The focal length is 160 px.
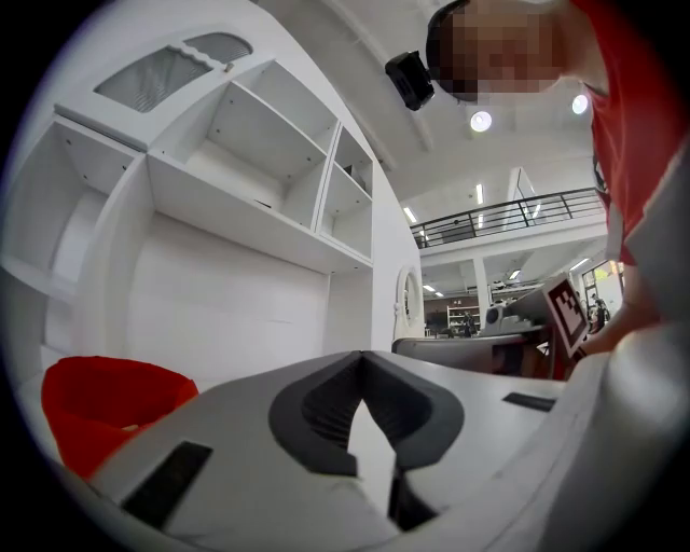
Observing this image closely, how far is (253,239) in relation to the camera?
16.47 inches

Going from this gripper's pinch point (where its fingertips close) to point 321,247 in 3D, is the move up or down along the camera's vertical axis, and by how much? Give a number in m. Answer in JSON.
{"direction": "up", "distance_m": 0.136}

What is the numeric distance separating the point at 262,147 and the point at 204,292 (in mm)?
483

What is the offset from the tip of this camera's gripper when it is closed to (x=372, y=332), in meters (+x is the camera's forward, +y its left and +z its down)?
(0.454, -0.071, 0.149)

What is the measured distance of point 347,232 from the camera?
702 mm

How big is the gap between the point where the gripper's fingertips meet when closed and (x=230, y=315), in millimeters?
464

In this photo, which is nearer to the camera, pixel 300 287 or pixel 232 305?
pixel 232 305

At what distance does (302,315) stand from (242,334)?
225 millimetres

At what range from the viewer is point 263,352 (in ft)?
1.51

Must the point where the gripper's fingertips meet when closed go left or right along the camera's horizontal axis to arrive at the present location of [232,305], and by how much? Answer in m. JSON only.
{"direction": "left", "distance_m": 0.352}

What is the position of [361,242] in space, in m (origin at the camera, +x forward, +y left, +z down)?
(0.652, -0.045, -0.139)

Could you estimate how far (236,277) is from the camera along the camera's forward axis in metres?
0.43

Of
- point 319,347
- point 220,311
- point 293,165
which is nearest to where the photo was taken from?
point 220,311

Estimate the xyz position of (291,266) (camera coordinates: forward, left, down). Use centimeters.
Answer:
(58.1, 21.8, -3.5)

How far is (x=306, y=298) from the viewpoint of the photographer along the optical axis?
2.029 ft

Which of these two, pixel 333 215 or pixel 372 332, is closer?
pixel 372 332

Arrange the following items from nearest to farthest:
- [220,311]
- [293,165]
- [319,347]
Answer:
1. [220,311]
2. [293,165]
3. [319,347]

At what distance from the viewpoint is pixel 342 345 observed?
594 millimetres

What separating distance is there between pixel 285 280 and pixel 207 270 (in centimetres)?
25.2

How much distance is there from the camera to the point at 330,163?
0.47 meters

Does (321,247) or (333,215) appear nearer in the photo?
(321,247)

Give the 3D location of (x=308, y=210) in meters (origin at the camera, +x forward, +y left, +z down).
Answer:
(0.422, 0.114, -0.180)

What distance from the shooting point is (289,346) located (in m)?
0.53

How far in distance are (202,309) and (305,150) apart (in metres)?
0.57

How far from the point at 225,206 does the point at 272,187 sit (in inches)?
12.69

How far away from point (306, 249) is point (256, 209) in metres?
0.20

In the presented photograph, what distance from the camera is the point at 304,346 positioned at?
0.58 metres
